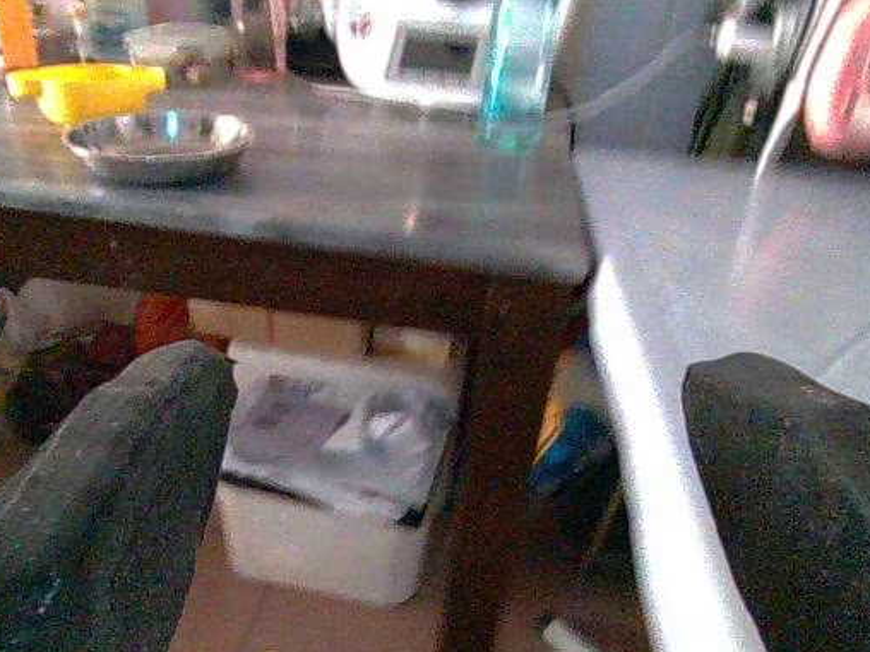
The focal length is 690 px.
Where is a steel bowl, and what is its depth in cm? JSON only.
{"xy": [136, 161], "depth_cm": 52.3}
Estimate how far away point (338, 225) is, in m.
0.500
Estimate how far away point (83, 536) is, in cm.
6.0
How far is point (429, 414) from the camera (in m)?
1.022
